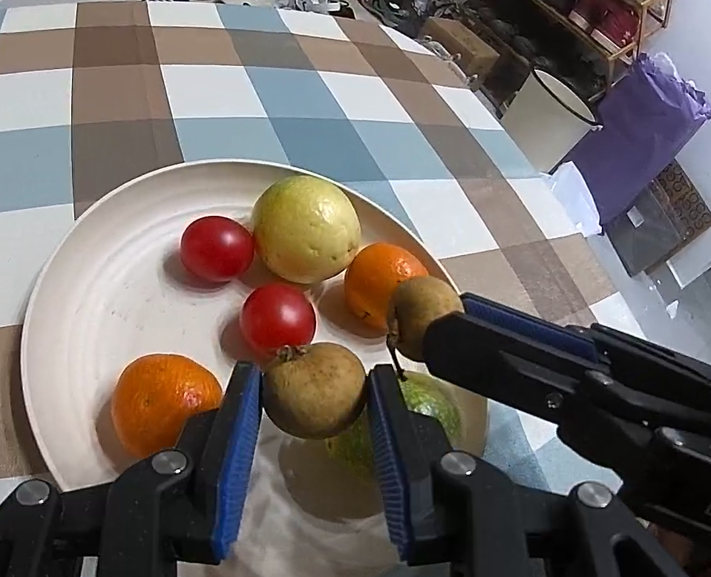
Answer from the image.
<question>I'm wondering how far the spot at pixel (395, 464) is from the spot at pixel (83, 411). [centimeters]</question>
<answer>approximately 12.2 cm</answer>
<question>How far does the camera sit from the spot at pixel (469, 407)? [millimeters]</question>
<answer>approximately 200 mm</answer>
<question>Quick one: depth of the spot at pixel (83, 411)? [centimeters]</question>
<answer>approximately 14.3 cm</answer>
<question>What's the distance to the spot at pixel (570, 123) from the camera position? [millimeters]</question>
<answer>approximately 1082 mm</answer>
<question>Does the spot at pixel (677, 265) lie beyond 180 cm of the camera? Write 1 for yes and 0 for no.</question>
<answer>0</answer>
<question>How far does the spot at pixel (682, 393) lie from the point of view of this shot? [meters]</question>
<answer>approximately 0.129 m</answer>
